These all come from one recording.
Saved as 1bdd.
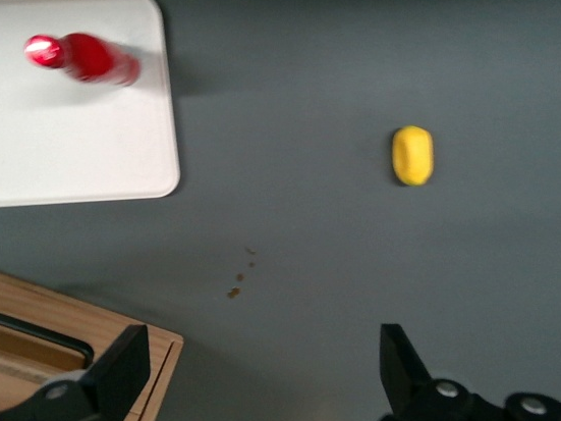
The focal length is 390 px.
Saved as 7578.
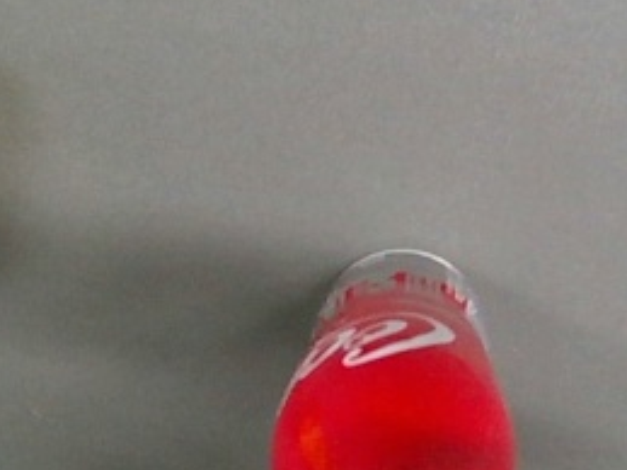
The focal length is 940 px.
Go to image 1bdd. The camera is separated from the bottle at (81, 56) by 14.8 in.
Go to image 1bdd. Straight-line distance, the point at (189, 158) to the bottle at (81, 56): 7.8 in.
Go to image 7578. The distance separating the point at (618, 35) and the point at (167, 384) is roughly 7.0 in.
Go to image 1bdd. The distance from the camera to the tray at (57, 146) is 21.0 in.
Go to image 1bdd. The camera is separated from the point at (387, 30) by 19.9 in.
